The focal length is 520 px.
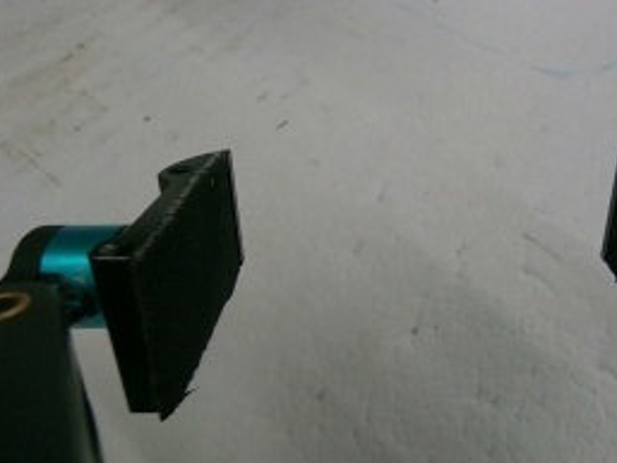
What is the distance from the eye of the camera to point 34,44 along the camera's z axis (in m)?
0.20

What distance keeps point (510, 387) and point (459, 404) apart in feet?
0.04

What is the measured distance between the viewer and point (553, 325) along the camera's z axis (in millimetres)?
124

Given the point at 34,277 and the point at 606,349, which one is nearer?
the point at 34,277

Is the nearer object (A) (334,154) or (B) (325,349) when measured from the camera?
(B) (325,349)

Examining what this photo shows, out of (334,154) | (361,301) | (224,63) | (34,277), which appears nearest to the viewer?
(34,277)

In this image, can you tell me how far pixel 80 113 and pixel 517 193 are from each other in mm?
142

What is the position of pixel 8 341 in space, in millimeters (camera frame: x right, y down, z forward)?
(-34, 13, 66)

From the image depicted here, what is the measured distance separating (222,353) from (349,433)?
0.118 feet

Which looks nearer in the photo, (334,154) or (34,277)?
(34,277)

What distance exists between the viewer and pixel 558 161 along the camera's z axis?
150 mm

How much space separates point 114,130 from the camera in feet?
0.57

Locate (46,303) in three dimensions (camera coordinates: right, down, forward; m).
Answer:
(-0.033, 0.009, 0.072)

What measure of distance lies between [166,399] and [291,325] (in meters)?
0.05

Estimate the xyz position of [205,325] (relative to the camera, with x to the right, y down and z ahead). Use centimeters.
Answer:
(-1.7, 1.6, 9.4)

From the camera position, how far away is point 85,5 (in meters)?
0.21

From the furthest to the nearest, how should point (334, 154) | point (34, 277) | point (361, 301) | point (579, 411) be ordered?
point (334, 154) → point (361, 301) → point (579, 411) → point (34, 277)

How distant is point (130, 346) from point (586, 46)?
182 mm

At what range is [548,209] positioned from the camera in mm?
142

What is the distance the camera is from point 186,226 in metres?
0.09

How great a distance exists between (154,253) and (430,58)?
0.14m

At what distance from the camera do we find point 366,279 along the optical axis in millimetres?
137

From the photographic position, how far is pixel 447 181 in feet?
0.49
